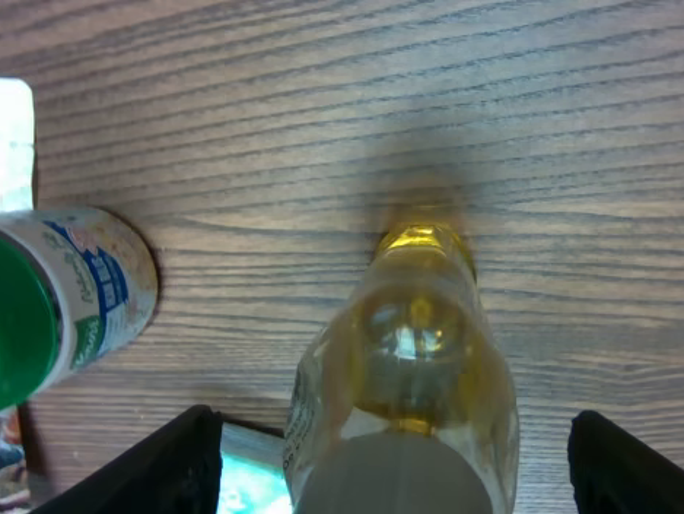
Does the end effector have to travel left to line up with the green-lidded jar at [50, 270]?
yes
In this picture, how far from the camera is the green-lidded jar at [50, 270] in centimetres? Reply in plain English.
From the viewpoint of this photo, the green-lidded jar at [50, 270] is 15.7 cm away.
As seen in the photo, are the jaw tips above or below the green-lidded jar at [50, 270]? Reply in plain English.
The jaw tips appear below the green-lidded jar at [50, 270] in the photo.
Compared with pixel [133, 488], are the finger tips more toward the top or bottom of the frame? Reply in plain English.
The finger tips are closer to the top edge than pixel [133, 488].
